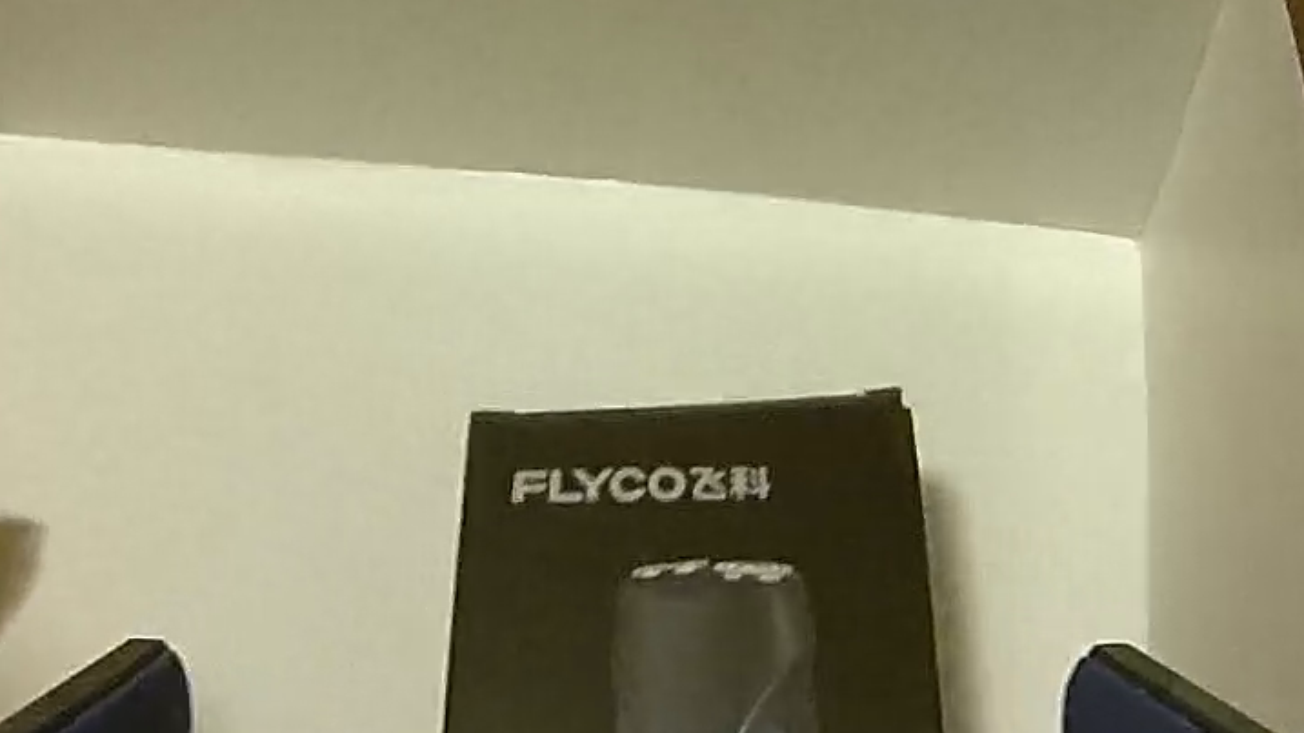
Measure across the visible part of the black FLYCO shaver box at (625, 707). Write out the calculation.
Physical size ≈ 7.9 cm
Opposite edges: (446, 700), (940, 720)
Size in the image = √((940 − 446)² + (720 − 700)²) = 494 px
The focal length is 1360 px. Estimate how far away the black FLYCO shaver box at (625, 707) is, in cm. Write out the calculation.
Depth = focal length × physical size / size in the image = 1360 × 7.9 / 494 = 21.7 cm
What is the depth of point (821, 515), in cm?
22.5
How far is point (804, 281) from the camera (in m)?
0.31
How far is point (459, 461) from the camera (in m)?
0.29
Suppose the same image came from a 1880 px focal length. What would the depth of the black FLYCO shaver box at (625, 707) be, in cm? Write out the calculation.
Depth = focal length × physical size / size in the image = 1880 × 7.9 / 494 = 30.1 cm
